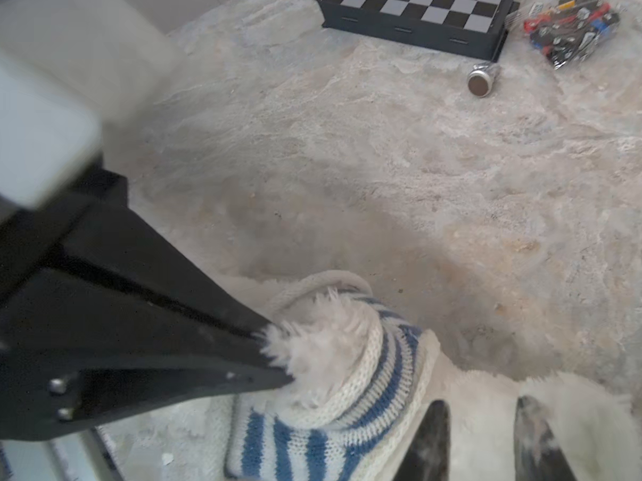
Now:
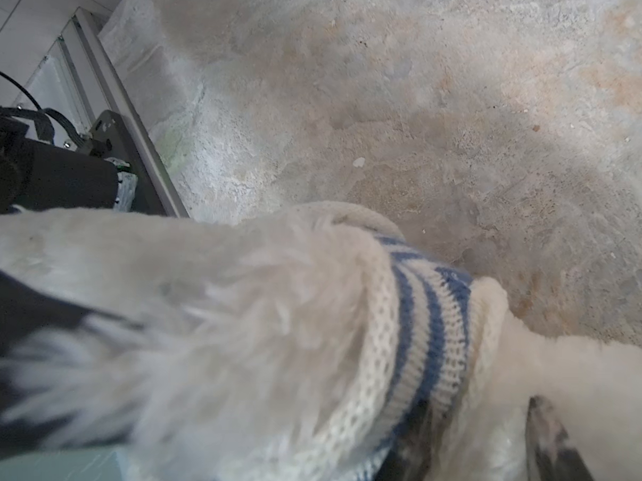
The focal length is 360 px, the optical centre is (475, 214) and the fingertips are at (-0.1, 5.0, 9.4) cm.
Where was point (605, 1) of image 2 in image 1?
[444, 221]
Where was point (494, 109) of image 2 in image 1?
[374, 276]
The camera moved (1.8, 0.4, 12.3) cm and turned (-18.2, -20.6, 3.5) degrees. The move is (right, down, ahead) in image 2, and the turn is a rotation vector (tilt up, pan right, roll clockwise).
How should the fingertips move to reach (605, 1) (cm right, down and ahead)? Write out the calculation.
Match in image 1: (444, 221)
Lens distortion: small, but non-square pixels can throw off triangulation
Depth by eye ≈ 19.5 cm
Right of the camera ≈ 7.0 cm
Down from the camera ≈ -10.8 cm
Offset = (right, down, depth) - fingertips = (7.0, -10.8, 19.5) - (-0.1, 5.0, 9.4) = (7.1, -15.8, 10.1) cm
Would closing now pinch that exact spot? no
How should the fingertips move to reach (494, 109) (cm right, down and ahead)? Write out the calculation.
Match in image 1: (374, 276)
Lens distortion: small, but non-square pixels can throw off triangulation
Depth by eye ≈ 20.7 cm
Right of the camera ≈ 1.1 cm
Down from the camera ≈ -5.7 cm
Offset = (right, down, depth) - fingertips = (1.1, -5.7, 20.7) - (-0.1, 5.0, 9.4) = (1.2, -10.7, 11.3) cm
Would closing now pinch that exact spot? no
